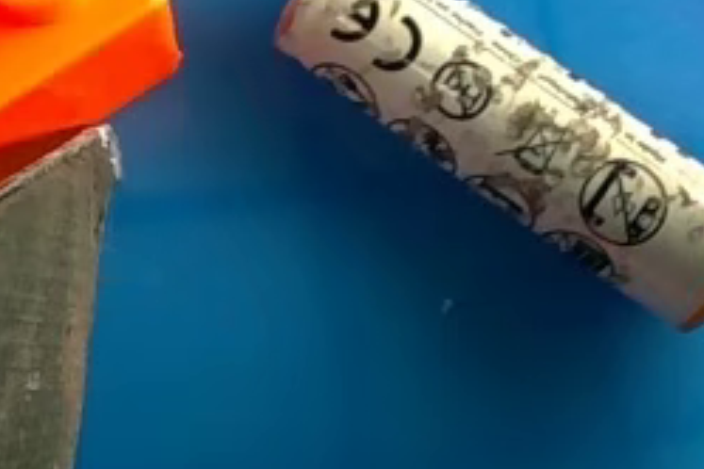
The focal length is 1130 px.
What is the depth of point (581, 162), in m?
0.103
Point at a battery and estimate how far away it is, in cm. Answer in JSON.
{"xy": [487, 108], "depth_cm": 10.4}
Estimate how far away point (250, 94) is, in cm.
11.5
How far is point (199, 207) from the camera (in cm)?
11.1
